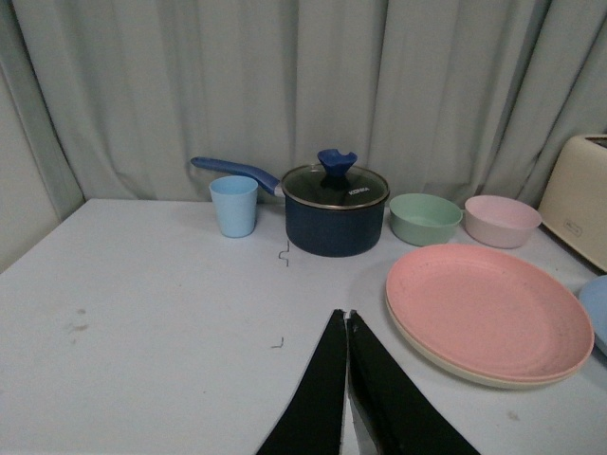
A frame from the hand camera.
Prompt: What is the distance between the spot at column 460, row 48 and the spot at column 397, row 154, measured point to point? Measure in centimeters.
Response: 18.2

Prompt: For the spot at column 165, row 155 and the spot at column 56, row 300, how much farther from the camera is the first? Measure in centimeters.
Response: 16.4

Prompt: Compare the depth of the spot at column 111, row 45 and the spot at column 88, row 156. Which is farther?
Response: spot at column 88, row 156

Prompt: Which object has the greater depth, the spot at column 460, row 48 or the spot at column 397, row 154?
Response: spot at column 397, row 154

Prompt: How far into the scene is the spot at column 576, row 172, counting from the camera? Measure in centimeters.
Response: 59.0

